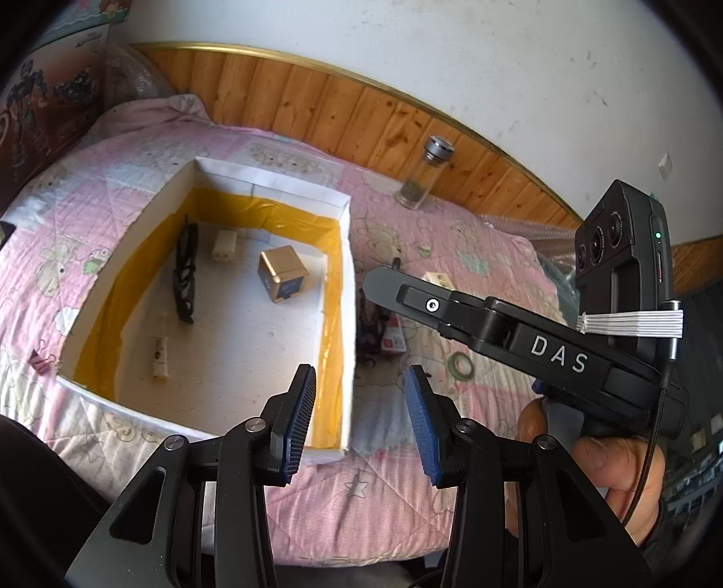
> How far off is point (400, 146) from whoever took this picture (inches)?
I'd say 25.9 inches.
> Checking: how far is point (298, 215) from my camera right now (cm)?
Roughly 36.9 centimeters.
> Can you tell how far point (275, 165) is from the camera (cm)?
54.6 centimeters.
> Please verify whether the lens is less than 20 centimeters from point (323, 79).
No
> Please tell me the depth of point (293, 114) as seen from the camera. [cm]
Roughly 58.5 centimeters from the viewpoint.
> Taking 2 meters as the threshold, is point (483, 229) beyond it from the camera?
No
